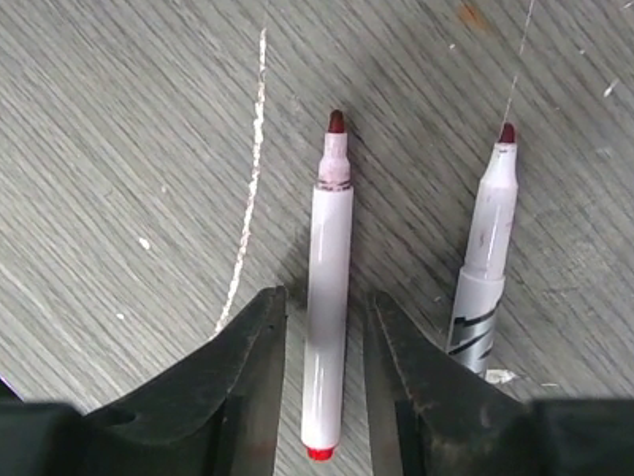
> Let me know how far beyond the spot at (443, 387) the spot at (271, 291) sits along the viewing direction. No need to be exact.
Around 6 cm.
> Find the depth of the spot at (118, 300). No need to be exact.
Around 17 cm.
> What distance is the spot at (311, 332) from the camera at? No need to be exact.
Around 15 cm.
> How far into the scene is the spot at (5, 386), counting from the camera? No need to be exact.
Around 19 cm.
